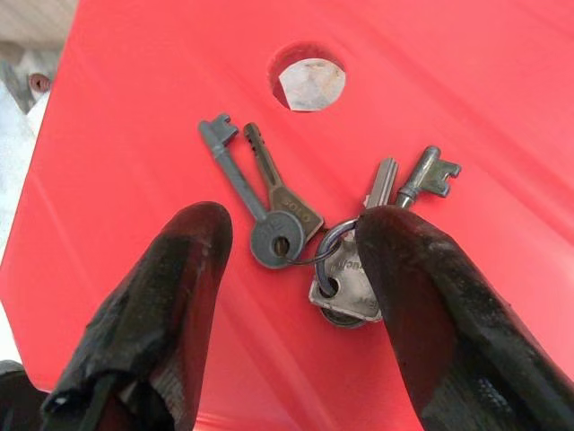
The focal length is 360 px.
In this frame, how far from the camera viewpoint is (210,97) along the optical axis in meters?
0.150

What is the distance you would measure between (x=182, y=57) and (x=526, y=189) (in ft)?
0.466

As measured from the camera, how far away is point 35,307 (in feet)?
0.471

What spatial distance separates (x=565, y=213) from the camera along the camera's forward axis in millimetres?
104

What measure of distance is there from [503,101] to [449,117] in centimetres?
1.7

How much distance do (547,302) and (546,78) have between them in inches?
2.74

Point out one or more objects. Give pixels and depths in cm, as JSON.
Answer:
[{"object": "keys", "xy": [300, 235], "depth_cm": 11.9}]

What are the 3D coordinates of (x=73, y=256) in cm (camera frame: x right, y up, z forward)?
(-8.7, -1.8, 14.7)

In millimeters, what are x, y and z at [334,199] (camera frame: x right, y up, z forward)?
(16, 4, 124)

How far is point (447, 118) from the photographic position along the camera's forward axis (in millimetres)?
120

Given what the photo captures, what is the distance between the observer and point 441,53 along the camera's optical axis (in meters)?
0.126

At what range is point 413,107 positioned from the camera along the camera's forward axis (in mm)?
124

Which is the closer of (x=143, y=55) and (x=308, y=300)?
(x=308, y=300)

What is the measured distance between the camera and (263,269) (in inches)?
4.95

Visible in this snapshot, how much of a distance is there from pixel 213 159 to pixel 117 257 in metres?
0.055

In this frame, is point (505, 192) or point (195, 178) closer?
point (505, 192)

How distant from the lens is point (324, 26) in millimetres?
142
